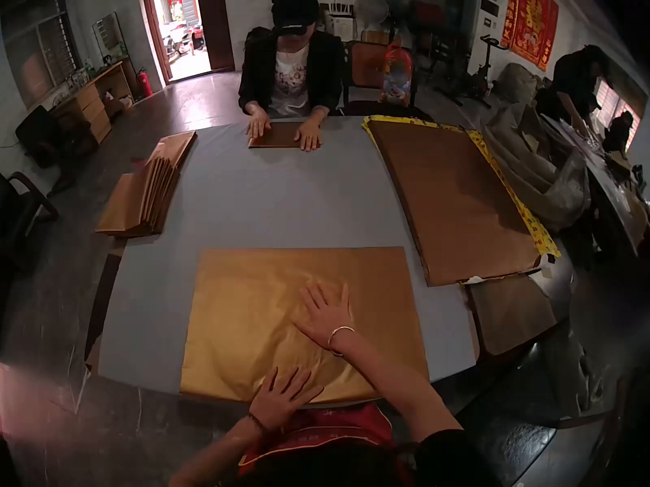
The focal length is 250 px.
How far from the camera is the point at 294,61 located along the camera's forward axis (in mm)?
799

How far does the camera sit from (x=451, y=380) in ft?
2.78

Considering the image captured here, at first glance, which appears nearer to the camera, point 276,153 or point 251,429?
point 251,429

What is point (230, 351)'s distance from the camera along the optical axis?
445 mm

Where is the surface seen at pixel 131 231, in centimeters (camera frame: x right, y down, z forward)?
(-51.3, -3.3, 52.0)

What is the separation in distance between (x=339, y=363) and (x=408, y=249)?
0.32 m

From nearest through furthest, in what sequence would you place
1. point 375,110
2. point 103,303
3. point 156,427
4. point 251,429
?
1. point 251,429
2. point 103,303
3. point 156,427
4. point 375,110

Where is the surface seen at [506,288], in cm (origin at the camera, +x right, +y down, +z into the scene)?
(52.3, 12.5, 56.4)

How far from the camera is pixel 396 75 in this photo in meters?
1.03

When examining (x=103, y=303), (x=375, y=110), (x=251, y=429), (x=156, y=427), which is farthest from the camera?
(x=375, y=110)

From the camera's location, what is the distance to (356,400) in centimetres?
42.0

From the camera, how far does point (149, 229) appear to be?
52.7cm

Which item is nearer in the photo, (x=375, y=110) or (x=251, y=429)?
(x=251, y=429)

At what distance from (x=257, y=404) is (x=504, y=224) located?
2.831ft

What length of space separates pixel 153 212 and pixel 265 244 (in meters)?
0.33

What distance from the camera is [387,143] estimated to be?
0.83m

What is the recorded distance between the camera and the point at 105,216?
0.55 m

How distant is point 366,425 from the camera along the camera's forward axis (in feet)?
1.50

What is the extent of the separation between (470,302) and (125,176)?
1.10 m

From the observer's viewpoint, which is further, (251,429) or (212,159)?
(212,159)

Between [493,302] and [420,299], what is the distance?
0.782 ft

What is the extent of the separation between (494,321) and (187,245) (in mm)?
821

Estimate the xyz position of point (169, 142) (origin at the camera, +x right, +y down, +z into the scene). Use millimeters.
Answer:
(-596, -403, 780)
